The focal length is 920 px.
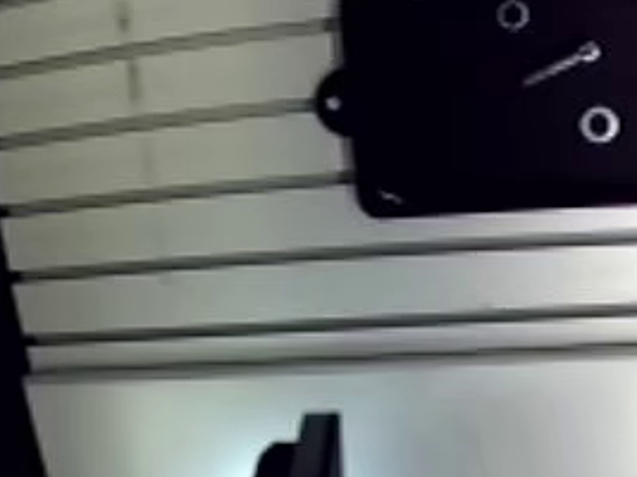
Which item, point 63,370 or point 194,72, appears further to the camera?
point 63,370

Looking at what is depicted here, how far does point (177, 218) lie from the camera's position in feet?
2.06

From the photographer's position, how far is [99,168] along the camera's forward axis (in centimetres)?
62.7

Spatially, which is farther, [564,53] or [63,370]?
[63,370]

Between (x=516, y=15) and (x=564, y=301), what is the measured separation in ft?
0.63

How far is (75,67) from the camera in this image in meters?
0.61

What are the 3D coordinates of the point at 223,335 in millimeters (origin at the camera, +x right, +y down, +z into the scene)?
(-68, 68, 644)

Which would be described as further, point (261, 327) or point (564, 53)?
point (261, 327)

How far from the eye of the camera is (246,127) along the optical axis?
0.60 m

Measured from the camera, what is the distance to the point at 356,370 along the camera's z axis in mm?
620

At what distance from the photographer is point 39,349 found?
67.5 centimetres

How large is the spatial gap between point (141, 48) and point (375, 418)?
0.984 feet

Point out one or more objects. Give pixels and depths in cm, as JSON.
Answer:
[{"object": "slim silver bolt", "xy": [561, 65], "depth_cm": 54.3}, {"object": "black tray", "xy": [425, 127], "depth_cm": 57.0}, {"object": "smooth plate", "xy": [592, 416], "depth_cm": 59.6}]

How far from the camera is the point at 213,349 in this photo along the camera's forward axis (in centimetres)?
64.7

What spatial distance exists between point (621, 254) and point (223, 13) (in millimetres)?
304

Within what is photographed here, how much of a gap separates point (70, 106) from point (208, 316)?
0.18m

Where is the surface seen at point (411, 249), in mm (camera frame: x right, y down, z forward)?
(61, 7, 603)

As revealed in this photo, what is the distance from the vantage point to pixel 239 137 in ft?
1.98
